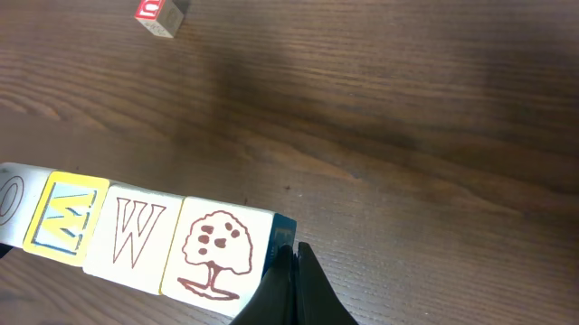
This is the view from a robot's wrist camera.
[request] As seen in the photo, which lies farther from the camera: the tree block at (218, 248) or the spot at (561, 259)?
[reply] the spot at (561, 259)
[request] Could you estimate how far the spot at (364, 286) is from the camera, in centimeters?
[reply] 20.8 cm
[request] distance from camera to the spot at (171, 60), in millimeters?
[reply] 308 mm
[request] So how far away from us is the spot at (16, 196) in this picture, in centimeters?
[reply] 11.2 cm
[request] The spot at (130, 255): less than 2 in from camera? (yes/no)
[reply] no
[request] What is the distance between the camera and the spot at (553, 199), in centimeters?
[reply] 18.9 cm
